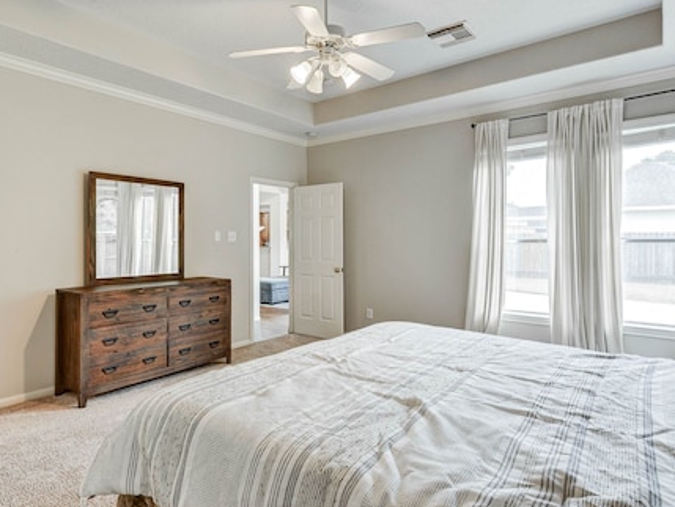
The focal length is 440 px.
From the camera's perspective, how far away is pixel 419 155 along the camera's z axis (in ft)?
16.9

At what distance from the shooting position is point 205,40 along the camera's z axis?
360cm

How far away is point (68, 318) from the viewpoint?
3.37 metres

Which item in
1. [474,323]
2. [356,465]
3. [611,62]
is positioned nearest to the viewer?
[356,465]

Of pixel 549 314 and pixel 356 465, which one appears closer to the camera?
pixel 356 465

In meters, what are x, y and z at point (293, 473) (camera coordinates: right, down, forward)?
(-0.12, 0.59, 1.20)

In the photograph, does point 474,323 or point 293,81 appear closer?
point 293,81

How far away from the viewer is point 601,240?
4054 mm

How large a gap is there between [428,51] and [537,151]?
58.6 inches

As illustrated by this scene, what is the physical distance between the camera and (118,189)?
3898 mm

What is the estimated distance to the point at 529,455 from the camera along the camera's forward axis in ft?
4.20

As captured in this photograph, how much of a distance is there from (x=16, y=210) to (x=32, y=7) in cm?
148

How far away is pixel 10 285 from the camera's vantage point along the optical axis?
10.6 ft

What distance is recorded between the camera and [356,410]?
1.56 metres

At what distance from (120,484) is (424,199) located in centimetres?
426

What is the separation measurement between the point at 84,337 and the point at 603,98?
486 cm

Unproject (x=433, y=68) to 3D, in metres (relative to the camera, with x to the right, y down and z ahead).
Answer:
(0.91, -1.80, 4.39)

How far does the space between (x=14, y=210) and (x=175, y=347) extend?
1.74m

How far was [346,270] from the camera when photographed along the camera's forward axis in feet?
18.9

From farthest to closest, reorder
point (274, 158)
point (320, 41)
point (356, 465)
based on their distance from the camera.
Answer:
point (274, 158)
point (320, 41)
point (356, 465)

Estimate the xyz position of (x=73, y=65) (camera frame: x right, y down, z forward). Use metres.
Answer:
(-2.13, -1.51, 3.35)

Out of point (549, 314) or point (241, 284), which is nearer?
point (549, 314)

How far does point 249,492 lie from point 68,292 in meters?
2.92
